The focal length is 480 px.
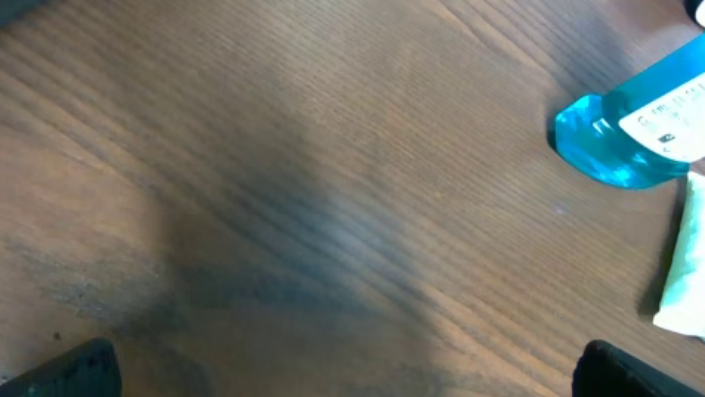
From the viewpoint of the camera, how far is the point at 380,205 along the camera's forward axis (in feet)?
0.679

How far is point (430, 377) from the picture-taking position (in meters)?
0.187

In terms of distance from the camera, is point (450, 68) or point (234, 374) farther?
point (450, 68)

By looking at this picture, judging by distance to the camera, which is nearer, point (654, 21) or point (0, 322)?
point (0, 322)

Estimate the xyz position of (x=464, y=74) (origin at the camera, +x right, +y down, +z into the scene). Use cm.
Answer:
(6.2, -6.8, 26.4)

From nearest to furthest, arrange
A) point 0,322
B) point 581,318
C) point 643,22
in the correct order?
point 0,322, point 581,318, point 643,22

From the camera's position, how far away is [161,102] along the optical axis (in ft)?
0.593

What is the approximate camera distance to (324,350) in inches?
6.81

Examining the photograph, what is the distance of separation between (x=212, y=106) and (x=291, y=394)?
11.2 cm

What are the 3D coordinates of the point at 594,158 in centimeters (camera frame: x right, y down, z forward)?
(13.2, -2.2, 26.3)

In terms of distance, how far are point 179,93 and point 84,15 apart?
0.046 metres

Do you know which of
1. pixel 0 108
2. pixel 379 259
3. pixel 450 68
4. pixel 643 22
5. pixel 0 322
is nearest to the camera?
pixel 0 322

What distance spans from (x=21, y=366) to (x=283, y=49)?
0.508 feet

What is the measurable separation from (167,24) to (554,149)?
0.211 meters

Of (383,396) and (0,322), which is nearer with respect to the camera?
(0,322)

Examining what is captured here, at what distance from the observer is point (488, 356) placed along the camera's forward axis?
0.664 feet

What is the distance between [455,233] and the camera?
219mm

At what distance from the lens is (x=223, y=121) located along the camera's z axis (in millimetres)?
189

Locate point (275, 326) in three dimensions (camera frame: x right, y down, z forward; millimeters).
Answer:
(-27, 45, 169)

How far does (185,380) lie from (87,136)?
0.089 meters

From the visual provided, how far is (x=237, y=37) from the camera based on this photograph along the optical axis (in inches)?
8.15

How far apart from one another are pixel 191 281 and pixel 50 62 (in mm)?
93

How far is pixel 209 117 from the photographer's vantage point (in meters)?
0.187
